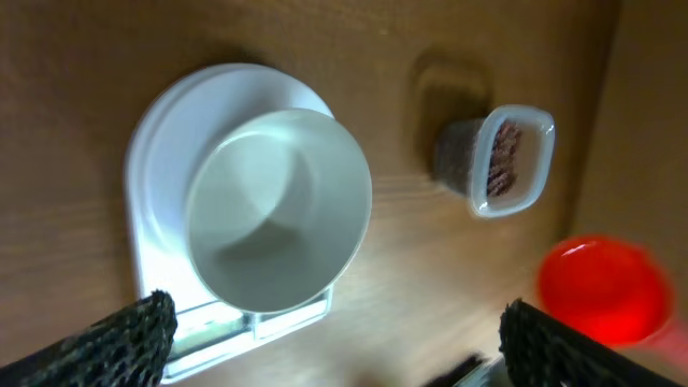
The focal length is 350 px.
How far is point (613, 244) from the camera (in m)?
0.195
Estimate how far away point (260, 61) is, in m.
0.255
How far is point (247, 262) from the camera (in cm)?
23.3
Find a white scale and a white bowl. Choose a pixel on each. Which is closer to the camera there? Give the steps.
White scale: at (228, 92), depth ≈ 20.6 cm
White bowl: at (281, 198), depth ≈ 24.4 cm
Depths: 20.6 < 24.4
Closer to the camera: white scale
